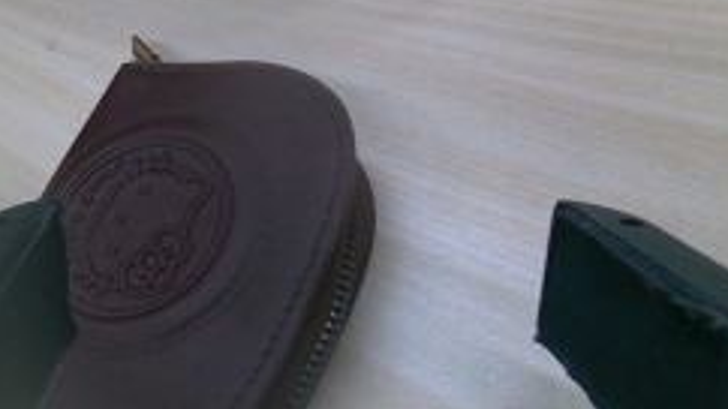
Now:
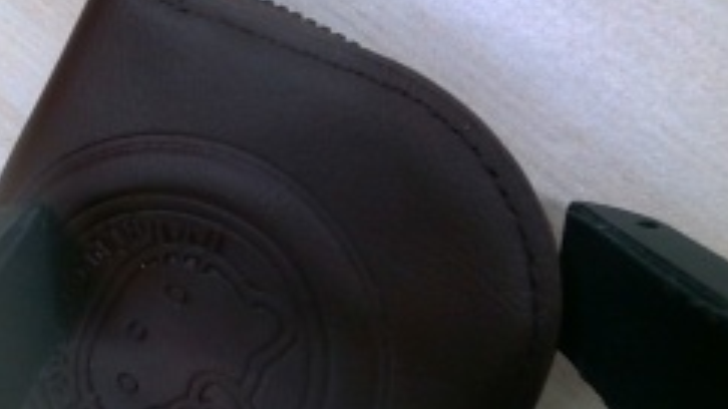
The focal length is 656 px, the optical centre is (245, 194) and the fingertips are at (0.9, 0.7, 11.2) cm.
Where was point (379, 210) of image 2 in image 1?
[256, 116]
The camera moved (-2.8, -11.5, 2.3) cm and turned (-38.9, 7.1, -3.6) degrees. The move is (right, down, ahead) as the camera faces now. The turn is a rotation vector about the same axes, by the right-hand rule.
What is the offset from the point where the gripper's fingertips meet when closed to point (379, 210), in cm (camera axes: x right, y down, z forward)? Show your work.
In image 1: (256, 116)
Lens distortion: small
Corrected for the turn = (256, 116) rotated by (38.9, -7.1, 3.6) degrees = (184, -483)
Disparity in y = -483 - 210 = -693 px
Pixels from centre = -483 - 194 = -677 px
Depth = (focal length * move down - pixels from centre * move ahead) / disparity = (656 * (-11.5) - (-677) * 2.3) / (-693) = (-7544 - (-1557.1)) / (-693) = -5986.9 / (-693) = 8.6 cm
Right of the camera = (x - centre x) * depth / focal length = (379 - 245) * 8.6 / 656 = 1.8 cm
Down from the camera = (y - centre y) * depth / focal length = (210 - 194) * 8.6 / 656 = 0.2 cm
Offset = (right, down, depth) - fingertips = (1.8, 0.2, 8.6) - (0.9, 0.7, 11.2) = (0.9, -0.5, -2.6) cm
Would the fingertips close on that exact spot? maybe
